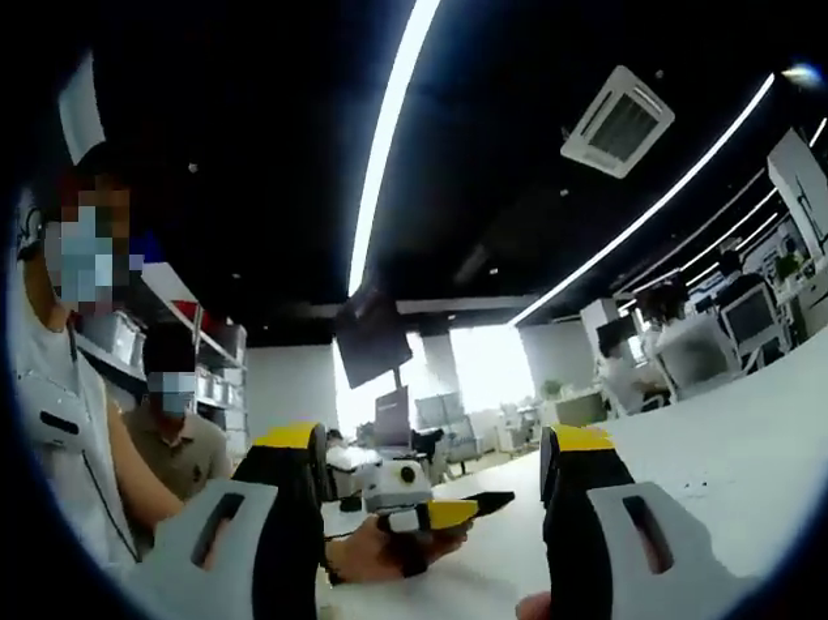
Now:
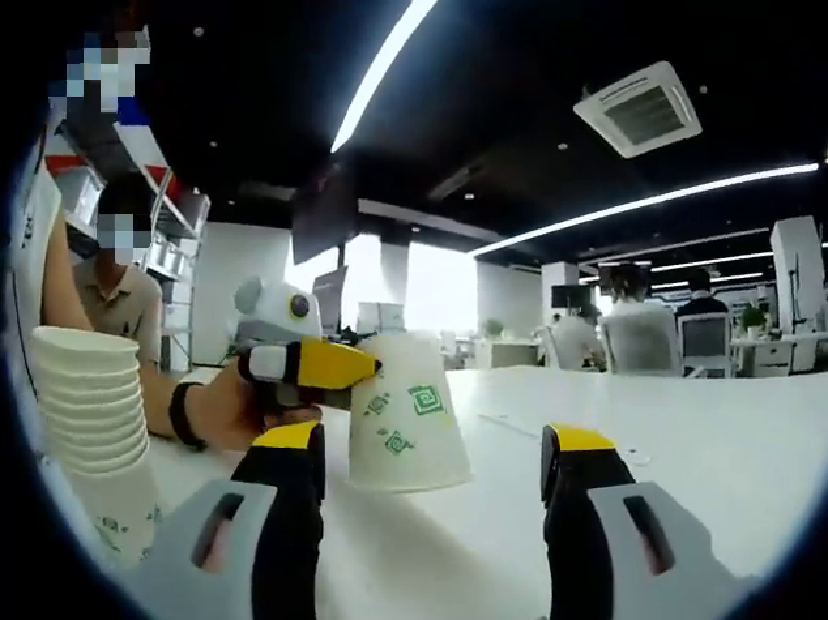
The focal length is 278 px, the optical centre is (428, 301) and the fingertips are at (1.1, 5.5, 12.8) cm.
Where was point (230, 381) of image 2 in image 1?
[368, 533]
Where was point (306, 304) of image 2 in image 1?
[412, 472]
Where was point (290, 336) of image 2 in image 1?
[414, 499]
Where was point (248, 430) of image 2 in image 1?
[390, 563]
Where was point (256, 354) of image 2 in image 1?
[394, 518]
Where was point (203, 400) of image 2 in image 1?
[345, 547]
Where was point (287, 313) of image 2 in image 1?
[400, 482]
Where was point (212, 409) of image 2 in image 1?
[355, 552]
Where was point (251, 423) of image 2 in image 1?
[391, 558]
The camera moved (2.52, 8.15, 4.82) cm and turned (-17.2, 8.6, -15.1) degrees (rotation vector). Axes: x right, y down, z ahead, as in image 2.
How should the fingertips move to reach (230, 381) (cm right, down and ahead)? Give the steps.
Match in image 1: (368, 533)
Lens distortion: too large to triangulate
Depth ≈ 18.1 cm
Right of the camera ≈ -16.6 cm
Down from the camera ≈ 6.7 cm
Offset = (right, down, depth) − fingertips = (-16.6, 6.7, 18.1) − (1.1, 5.5, 12.8) = (-17.7, 1.2, 5.3) cm
Between the fingers? no
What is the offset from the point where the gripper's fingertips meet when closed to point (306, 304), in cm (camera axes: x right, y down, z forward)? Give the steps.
Match in image 1: (412, 472)
Lens distortion: too large to triangulate
Depth ≈ 23.8 cm
Right of the camera ≈ -11.3 cm
Down from the camera ≈ 0.3 cm
Offset = (right, down, depth) − fingertips = (-11.3, 0.3, 23.8) − (1.1, 5.5, 12.8) = (-12.4, -5.2, 11.0) cm
Between the fingers? no
